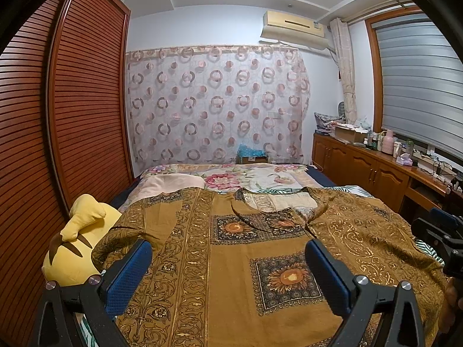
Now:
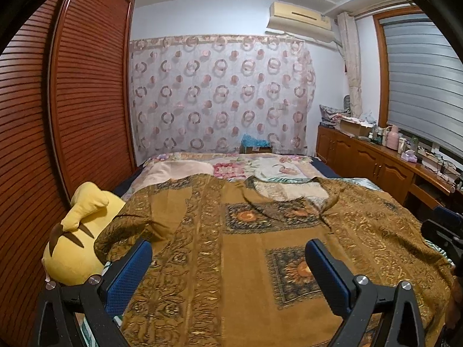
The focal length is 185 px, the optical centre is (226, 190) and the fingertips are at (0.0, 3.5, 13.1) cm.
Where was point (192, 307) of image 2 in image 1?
[178, 311]
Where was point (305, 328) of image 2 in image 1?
[286, 334]
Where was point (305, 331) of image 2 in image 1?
[285, 337]
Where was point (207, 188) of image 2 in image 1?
[197, 201]
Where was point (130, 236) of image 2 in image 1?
[124, 246]
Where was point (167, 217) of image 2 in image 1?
[159, 229]
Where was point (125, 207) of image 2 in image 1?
[120, 219]
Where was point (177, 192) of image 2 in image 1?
[169, 205]
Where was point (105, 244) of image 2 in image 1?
[101, 253]
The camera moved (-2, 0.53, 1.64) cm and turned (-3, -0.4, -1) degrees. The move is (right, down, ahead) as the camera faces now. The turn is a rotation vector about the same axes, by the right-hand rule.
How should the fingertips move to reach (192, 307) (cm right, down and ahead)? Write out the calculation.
Match in image 1: (178, 311)
Lens distortion: too large to triangulate
Depth by eye ~ 17.1 cm
Right of the camera ~ -3.8 cm
Down from the camera ~ 12.8 cm
Offset = (right, down, depth) - fingertips = (-3.8, 12.8, 17.1) - (0.0, 3.5, 13.1) = (-3.8, 9.3, 4.0) cm
Would the fingertips close on that exact spot? no
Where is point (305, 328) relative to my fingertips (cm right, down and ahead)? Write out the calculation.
Match in image 1: (286, 334)
Lens distortion: too large to triangulate
Depth by eye ~ 13.9 cm
Right of the camera ~ 8.3 cm
Down from the camera ~ 14.4 cm
Offset = (right, down, depth) - fingertips = (8.3, 14.4, 13.9) - (0.0, 3.5, 13.1) = (8.3, 10.9, 0.8) cm
Would the fingertips close on that exact spot? no
